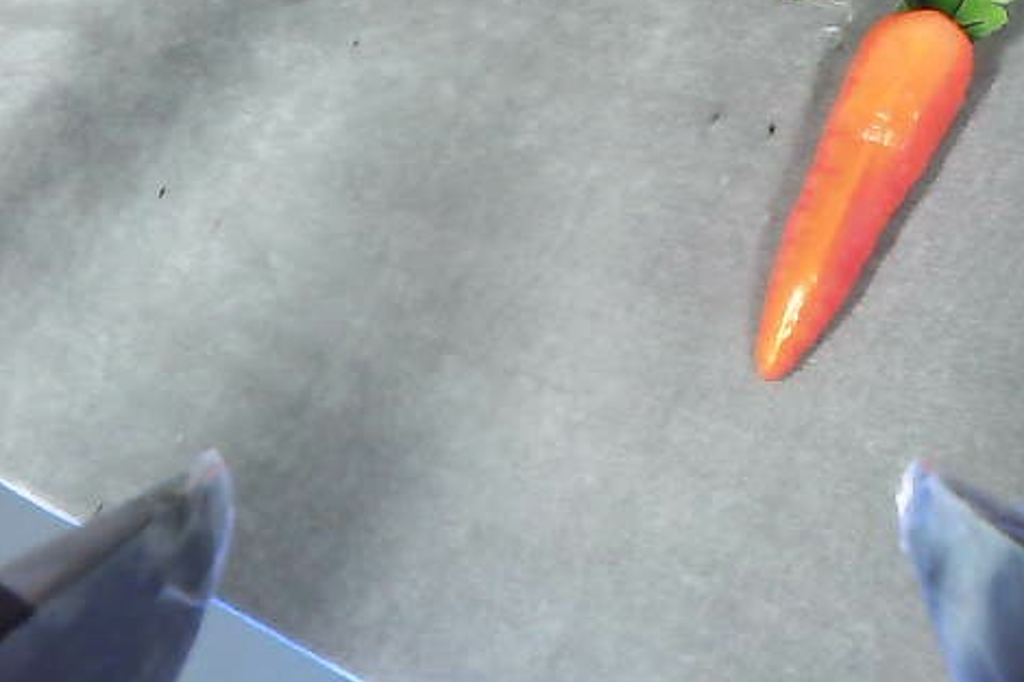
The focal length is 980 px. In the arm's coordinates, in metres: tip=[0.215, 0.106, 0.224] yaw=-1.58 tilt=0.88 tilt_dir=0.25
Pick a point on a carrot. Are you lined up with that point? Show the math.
Carrot: at (866, 179)
Spot straight below the gripper: (763, 668)
Gap right in the picture ≈ 0.053 m
Gap up in the picture ≈ 0.152 m
Picture right, in the arm's axes = (cos(yaw), sin(yaw)) = (cos(-1.58), sin(-1.58)) = (-0.009, -1.000)
Picture up, in the arm's axes = (-sin(yaw), cos(yaw)) = (1.000, -0.009)
Move = gap right × picture right + gap up × picture up = 0.053 × (-0.009, -1.000) + 0.152 × (1.000, -0.009) = (0.152, -0.054) m
Target = tip + move = (0.215, 0.106) + (0.152, -0.054) = (0.367, 0.052) m
Distance to move = √(0.152² + (-0.054)²) = 0.161 m
Lined up (within 0.02 m)? 0.161 ≥ 0.02, so no
